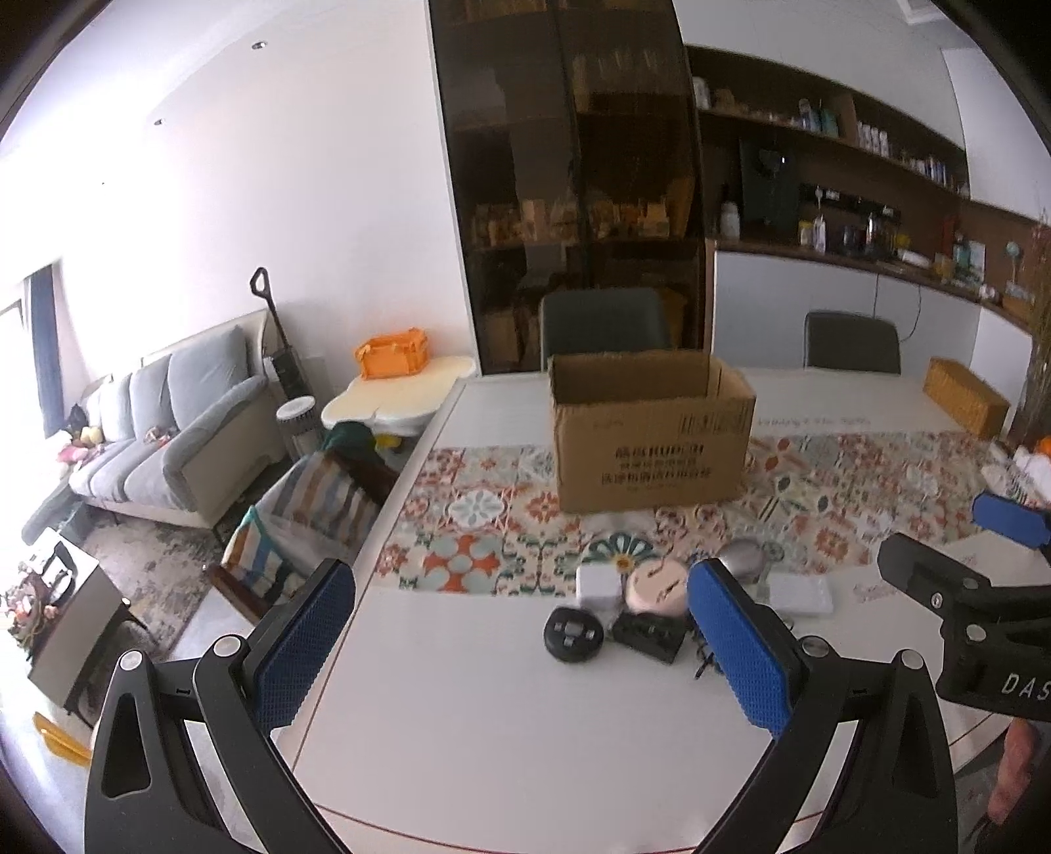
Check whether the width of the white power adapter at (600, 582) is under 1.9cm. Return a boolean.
false
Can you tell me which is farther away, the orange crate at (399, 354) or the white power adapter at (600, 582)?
the orange crate
